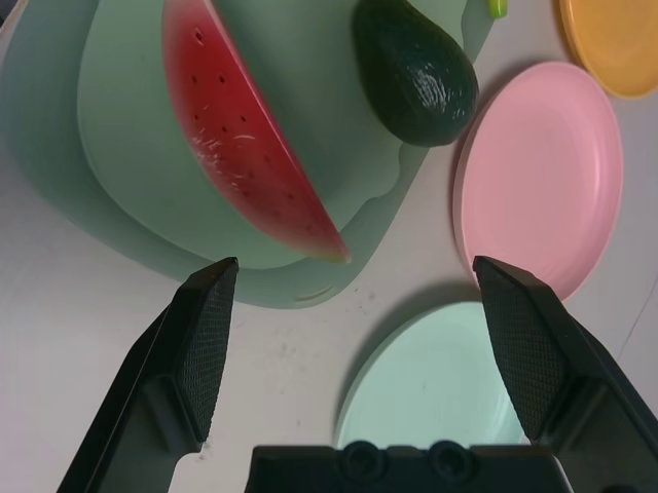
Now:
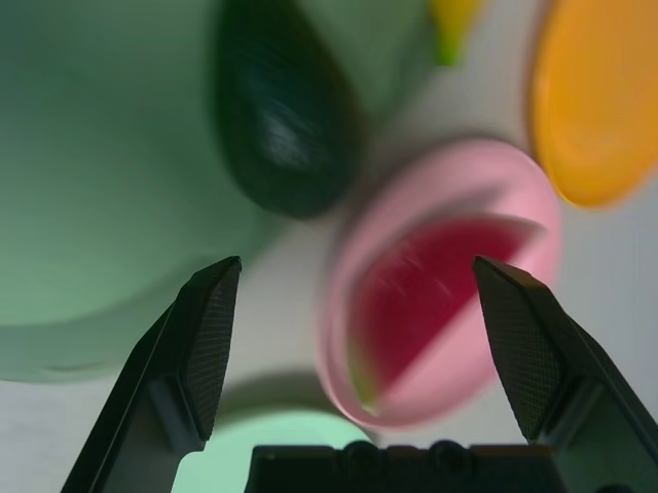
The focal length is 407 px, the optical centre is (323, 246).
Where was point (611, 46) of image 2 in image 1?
out of view
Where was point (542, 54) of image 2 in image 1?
out of view
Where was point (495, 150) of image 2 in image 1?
[545, 72]
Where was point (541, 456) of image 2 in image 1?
on the gripper
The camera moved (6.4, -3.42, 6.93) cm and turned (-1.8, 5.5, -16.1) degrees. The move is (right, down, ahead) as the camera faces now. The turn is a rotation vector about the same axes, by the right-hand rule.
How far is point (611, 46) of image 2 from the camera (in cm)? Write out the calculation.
Same point in image 1: out of view, so can't triangulate
Depth by eye: about 27.3 cm
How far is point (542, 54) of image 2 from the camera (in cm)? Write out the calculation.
Same point in image 1: out of view, so can't triangulate
Depth by eye: about 24.9 cm
